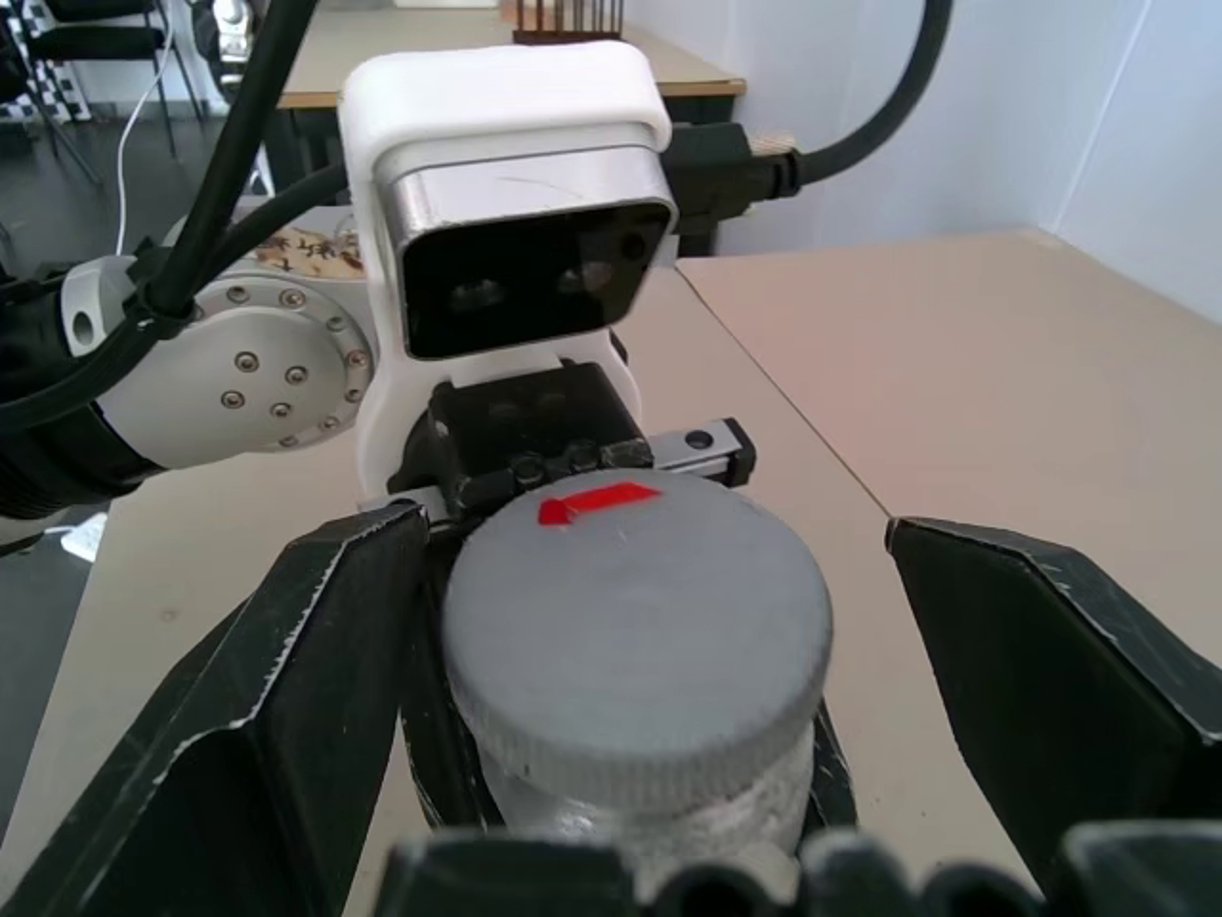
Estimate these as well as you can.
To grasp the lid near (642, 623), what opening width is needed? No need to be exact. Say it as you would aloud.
Four centimetres.
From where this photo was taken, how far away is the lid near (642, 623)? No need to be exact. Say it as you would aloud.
Eight centimetres.
